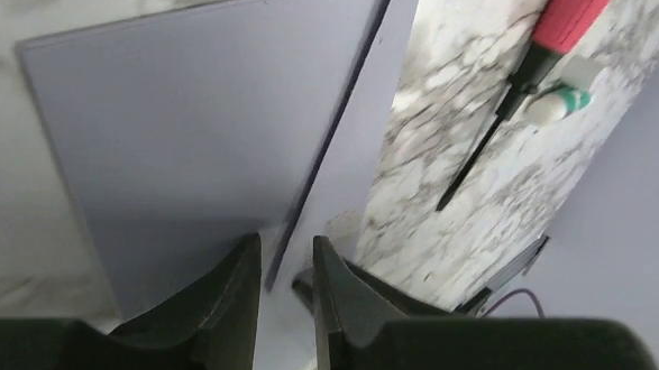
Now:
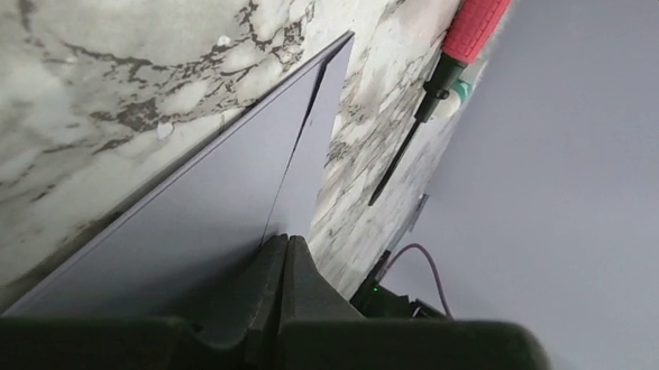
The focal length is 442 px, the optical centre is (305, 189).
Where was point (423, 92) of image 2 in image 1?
[508, 86]
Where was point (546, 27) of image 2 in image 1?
out of view
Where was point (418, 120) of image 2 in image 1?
[499, 117]
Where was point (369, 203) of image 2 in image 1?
[437, 208]
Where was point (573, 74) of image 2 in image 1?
out of view
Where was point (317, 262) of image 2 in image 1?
[354, 254]
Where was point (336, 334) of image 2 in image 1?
on the gripper
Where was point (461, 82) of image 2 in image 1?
[572, 89]
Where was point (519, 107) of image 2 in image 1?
out of view
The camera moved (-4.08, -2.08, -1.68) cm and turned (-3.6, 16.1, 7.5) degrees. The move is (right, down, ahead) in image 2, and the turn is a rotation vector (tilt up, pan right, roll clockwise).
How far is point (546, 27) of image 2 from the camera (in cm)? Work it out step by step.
Match in image 1: out of view, so can't triangulate
Depth ≈ 66.6 cm
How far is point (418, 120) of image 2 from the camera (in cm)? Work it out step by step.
Match in image 1: (499, 117)
Lens distortion: small
Corrected for the turn = (499, 117) rotated by (3.6, -16.1, -7.5) degrees = (354, 79)
Disparity in x = 354 − 418 = -64 px
Pixels from centre = 354 − 305 = 49 px
Depth = (focal length × move right − pixels from centre × move ahead) / disparity = (442 × (-4.08) − 49 × (-1.68)) / (-64) = (-1803.36 − (-82.32)) / (-64) = -1721.04 / (-64) = 26.9 cm
